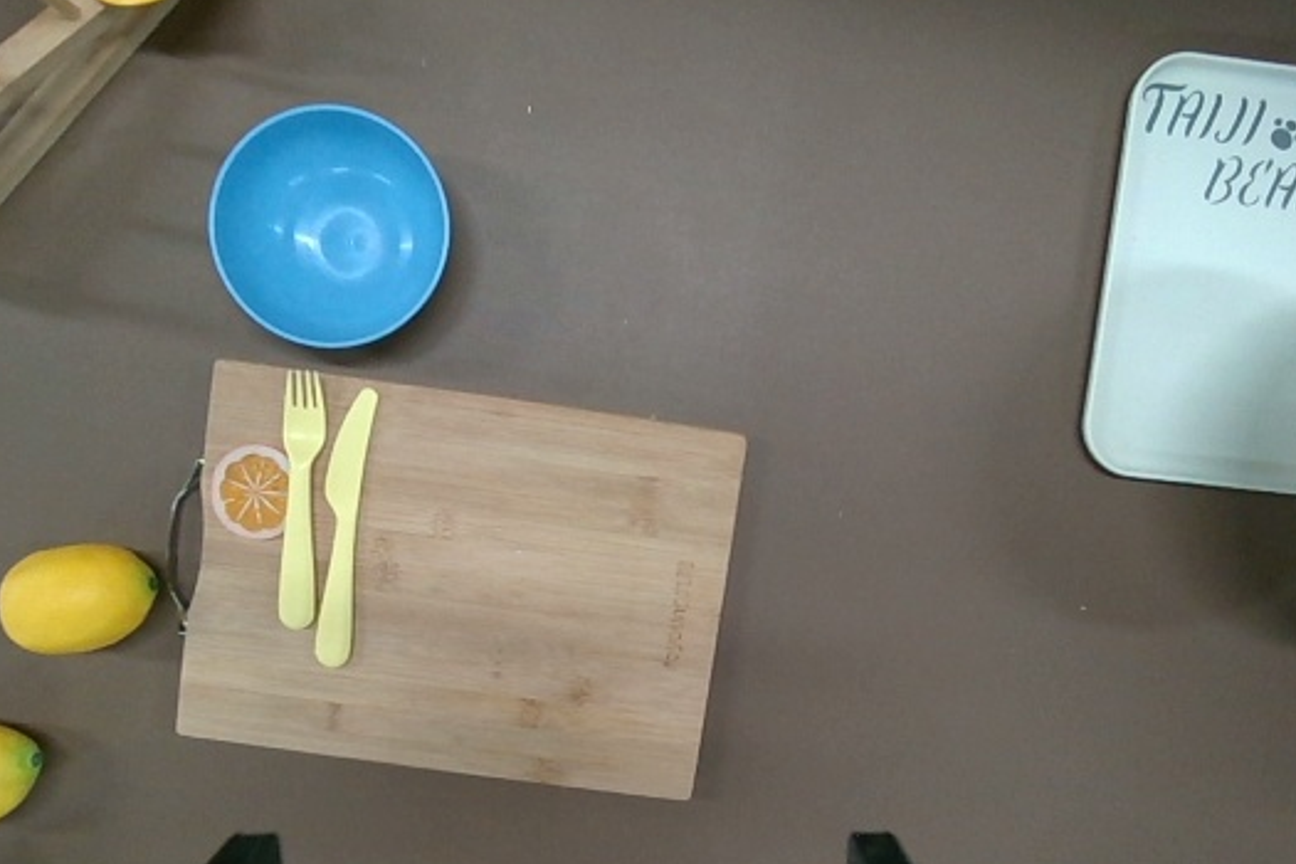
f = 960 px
Input: width of the orange near x=255, y=470 in inches? Number only.
Output: 1.8
Input: Let me check the distance from the orange near x=255, y=470 to the white plate near x=1265, y=174. Give it in inches. Number only.
Output: 25.9
